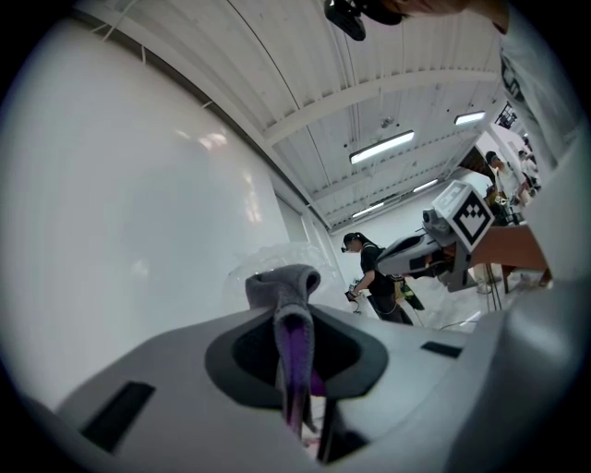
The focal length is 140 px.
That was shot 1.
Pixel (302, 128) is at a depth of 1.55 m.
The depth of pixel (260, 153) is 1.60 m.
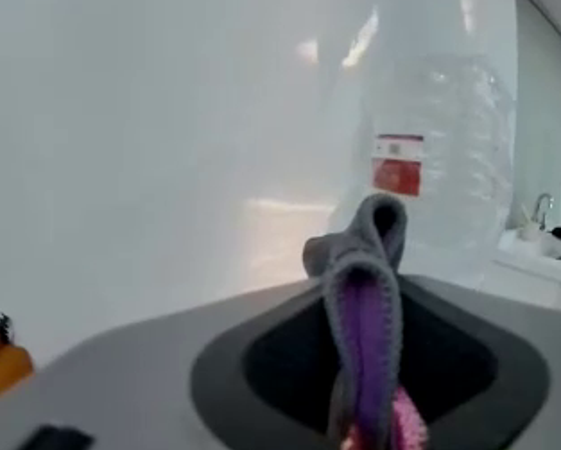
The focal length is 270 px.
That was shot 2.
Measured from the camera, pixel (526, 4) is 0.98 m away.
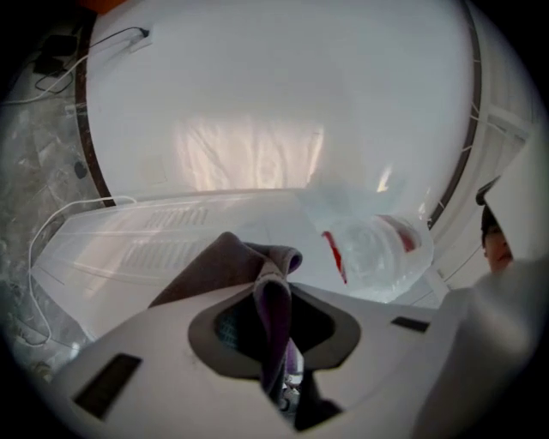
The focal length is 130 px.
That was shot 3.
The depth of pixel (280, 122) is 0.35 m.
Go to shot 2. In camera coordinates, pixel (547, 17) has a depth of 1.07 m.
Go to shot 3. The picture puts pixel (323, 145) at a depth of 0.41 m.
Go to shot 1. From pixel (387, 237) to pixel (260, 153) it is 4.73 m.
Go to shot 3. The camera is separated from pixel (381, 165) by 0.51 m.
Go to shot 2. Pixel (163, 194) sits 0.65 m from the camera.
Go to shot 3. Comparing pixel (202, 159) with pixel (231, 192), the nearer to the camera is pixel (202, 159).
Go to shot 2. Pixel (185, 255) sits 0.70 m from the camera.
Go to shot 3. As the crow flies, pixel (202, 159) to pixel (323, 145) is 0.42 m.
